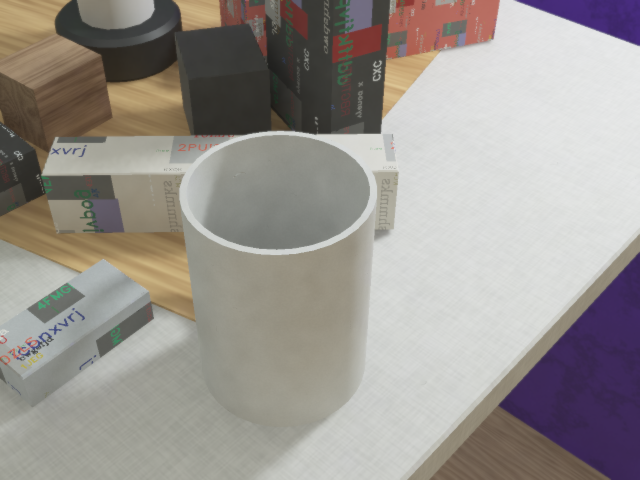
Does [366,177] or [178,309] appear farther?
[178,309]

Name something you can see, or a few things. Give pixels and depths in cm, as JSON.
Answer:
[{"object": "mug", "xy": [282, 300], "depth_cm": 33.9}, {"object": "box", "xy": [70, 330], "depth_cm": 41.1}]

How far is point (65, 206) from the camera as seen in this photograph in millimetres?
480

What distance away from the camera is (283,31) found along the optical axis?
0.53 m

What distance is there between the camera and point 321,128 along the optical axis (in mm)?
529

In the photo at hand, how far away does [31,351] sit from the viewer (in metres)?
0.40

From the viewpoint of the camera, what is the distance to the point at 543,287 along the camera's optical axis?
0.47 meters

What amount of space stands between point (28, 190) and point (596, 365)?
3.052 feet

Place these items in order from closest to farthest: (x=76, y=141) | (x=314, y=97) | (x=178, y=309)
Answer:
1. (x=178, y=309)
2. (x=76, y=141)
3. (x=314, y=97)

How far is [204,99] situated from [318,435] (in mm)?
234

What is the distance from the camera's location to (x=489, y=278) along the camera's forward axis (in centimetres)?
47.3

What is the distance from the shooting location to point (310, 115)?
0.54 m

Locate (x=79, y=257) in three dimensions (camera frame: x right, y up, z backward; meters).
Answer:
(-0.138, -0.010, -0.480)

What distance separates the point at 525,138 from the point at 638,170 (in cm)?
7.6

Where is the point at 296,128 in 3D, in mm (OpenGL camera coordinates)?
(-16, 75, -566)

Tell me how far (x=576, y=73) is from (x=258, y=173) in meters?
0.35

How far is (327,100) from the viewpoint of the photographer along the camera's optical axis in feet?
1.67

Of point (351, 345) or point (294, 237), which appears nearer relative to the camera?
point (351, 345)
